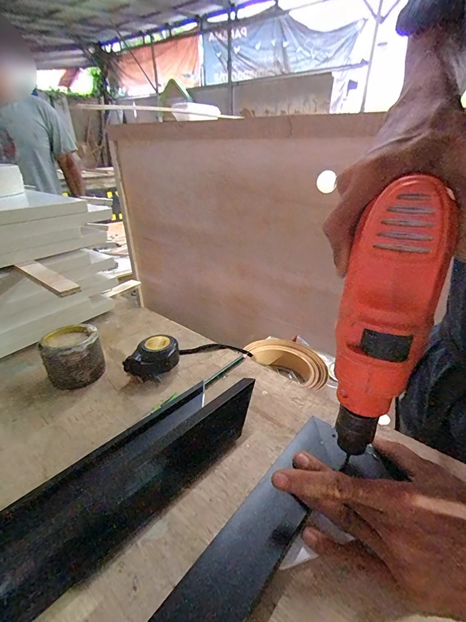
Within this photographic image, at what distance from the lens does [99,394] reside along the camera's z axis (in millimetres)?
397

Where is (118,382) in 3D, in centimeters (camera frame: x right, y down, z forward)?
(-15.6, 9.7, 41.7)

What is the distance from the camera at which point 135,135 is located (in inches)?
45.02

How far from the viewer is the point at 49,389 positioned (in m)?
0.407

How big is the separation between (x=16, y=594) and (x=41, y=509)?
4.9 centimetres

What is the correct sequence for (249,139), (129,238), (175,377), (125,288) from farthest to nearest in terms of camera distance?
(129,238)
(249,139)
(125,288)
(175,377)

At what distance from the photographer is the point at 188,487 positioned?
0.942 ft

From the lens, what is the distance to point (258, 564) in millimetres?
222

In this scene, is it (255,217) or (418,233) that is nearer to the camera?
(418,233)

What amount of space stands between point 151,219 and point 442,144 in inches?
49.57

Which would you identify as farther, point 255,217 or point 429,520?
point 255,217

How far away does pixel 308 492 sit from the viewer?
230 mm

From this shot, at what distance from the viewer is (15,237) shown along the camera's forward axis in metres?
0.439

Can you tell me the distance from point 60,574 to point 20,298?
1.186 ft

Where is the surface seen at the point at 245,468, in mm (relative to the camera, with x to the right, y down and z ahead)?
(13, 158, 306)

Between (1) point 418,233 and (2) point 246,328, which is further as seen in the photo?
(2) point 246,328

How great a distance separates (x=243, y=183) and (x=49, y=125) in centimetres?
96.4

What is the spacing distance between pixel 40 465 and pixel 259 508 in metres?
0.224

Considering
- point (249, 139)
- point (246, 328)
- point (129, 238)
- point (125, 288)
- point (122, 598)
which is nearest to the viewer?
point (122, 598)

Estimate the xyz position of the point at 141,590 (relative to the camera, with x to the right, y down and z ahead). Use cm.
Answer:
(-6.6, 20.3, 22.1)

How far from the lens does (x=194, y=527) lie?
0.850 feet

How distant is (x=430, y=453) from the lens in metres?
0.323

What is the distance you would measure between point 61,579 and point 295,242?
0.998m
